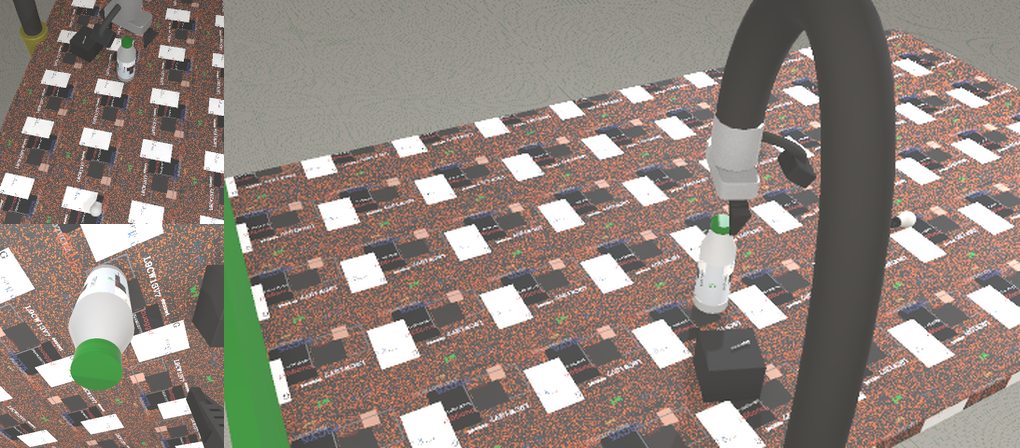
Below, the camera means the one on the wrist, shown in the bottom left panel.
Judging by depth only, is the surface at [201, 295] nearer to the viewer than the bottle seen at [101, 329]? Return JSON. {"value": false}
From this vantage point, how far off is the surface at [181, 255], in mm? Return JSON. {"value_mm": 213}
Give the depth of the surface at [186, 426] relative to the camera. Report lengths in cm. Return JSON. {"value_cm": 39.7}
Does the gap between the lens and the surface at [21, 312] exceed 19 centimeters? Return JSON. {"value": true}
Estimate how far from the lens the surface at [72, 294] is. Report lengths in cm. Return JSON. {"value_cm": 24.1}
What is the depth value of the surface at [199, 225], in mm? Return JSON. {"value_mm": 197}
